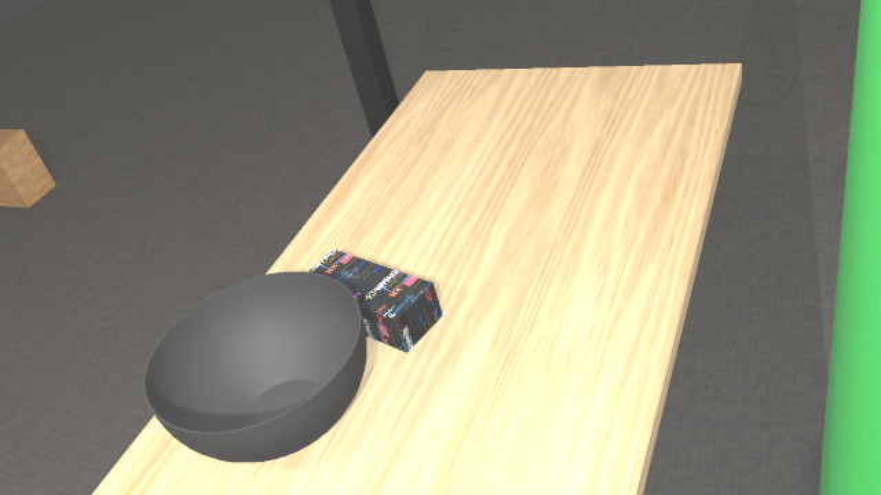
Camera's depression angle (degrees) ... 36
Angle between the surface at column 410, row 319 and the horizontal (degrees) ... 90
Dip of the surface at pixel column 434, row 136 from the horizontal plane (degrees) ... 0
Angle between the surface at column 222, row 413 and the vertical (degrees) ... 51
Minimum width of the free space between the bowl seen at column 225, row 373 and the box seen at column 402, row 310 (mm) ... 27
